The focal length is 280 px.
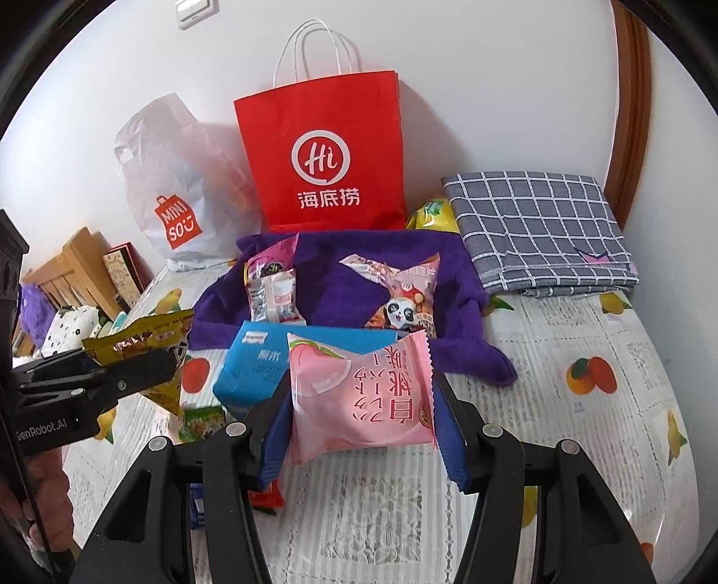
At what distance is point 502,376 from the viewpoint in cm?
24.1

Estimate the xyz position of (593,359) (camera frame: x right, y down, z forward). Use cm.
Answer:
(27.3, 6.4, 24.2)

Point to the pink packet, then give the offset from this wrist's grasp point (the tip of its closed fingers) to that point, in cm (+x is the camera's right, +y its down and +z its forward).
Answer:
(364, 400), offset (-0.1, 0.0, -2.8)

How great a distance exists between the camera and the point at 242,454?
2.63 inches

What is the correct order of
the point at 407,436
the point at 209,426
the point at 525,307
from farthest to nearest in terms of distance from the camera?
1. the point at 525,307
2. the point at 209,426
3. the point at 407,436

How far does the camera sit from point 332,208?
399 mm

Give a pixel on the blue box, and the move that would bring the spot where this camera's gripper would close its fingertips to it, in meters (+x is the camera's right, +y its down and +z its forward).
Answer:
[251, 364], offset (-0.099, 0.014, 0.092)

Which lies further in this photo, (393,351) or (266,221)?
(266,221)

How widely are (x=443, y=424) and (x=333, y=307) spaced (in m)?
0.27

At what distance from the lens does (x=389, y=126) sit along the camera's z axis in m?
0.30

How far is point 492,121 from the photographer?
35.8 centimetres

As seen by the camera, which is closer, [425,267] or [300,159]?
[425,267]

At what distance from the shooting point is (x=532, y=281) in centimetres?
30.4

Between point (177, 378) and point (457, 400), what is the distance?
0.16 meters

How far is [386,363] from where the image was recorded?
10.8 centimetres

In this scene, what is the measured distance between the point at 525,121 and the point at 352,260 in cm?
39.7

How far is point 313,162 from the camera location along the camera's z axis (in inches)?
13.61

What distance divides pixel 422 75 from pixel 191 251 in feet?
1.61

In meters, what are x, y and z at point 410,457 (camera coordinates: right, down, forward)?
(0.039, 0.130, 0.208)
